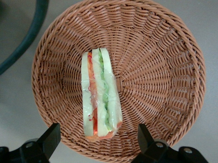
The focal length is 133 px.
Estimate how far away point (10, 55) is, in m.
0.288
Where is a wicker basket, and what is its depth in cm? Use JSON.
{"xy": [164, 68], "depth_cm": 24.5}
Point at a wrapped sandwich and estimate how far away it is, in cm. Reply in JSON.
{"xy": [99, 95], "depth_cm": 18.4}
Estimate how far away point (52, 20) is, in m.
0.263
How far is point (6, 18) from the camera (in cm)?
27.2
